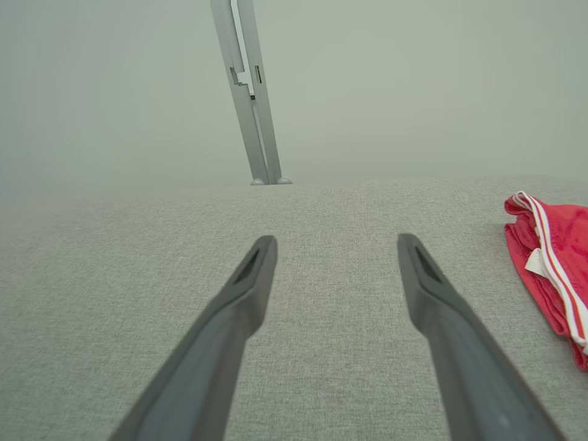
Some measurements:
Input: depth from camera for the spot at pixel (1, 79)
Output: 74.2 centimeters.
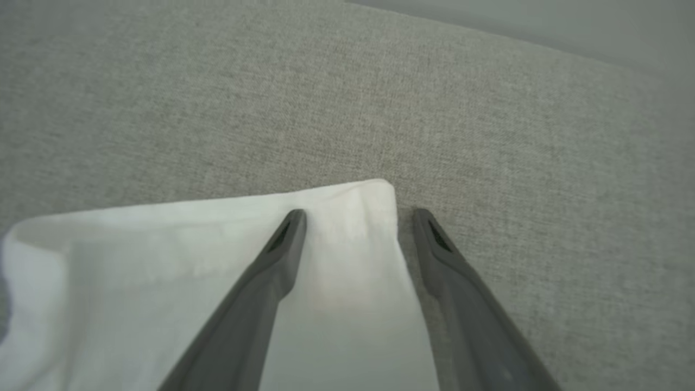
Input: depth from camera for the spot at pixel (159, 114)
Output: 9.5 centimeters.
